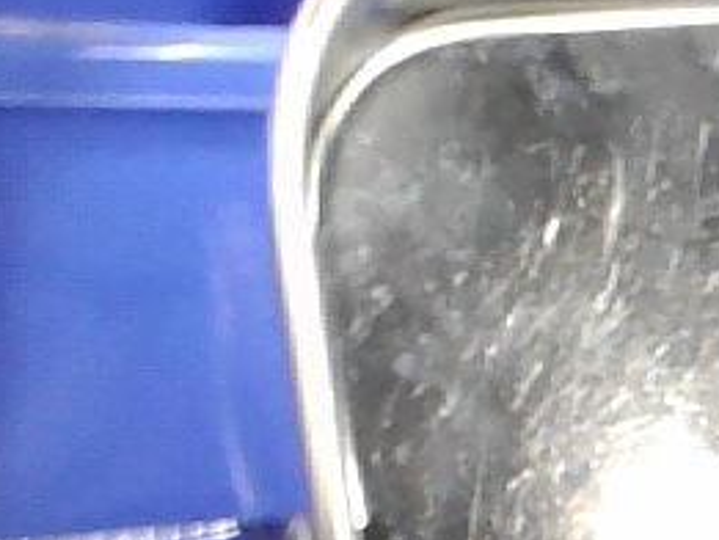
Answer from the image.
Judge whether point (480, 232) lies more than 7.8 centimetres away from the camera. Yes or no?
Yes.
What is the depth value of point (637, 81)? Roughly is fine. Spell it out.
Sixteen centimetres.
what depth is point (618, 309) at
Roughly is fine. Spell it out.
Sixteen centimetres.
